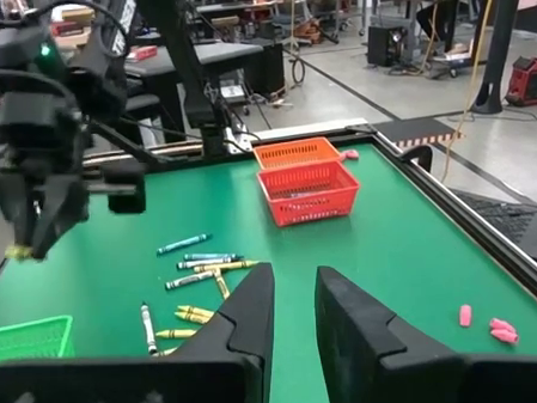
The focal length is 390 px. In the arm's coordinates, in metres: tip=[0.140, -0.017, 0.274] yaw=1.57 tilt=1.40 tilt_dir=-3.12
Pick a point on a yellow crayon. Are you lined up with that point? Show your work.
Yellow crayon: at (175, 334)
Where the gripper would land if it went straight down: below the image
Offset right in the image ≈ -0.140 m
Offset up in the image ≈ 0.236 m
Image right, in the arm's axes = (cos(yaw), sin(yaw)) = (cos(1.57), sin(1.57)) = (0.001, 1.000)
Image up, in the arm's axes = (-sin(yaw), cos(yaw)) = (-1.000, 0.001)
Move = offset right * image right + offset up * image up = -0.140 * (0.001, 1.000) + 0.236 * (-1.000, 0.001) = (-0.236, -0.140) m
Target = tip + move = (0.140, -0.017) + (-0.236, -0.140) = (-0.096, -0.157) m
Distance to move = sqrt((-0.236)^2 + (-0.140)^2) = 0.274 m
Lined up (within 0.02 m)? 0.274 >= 0.02, so no
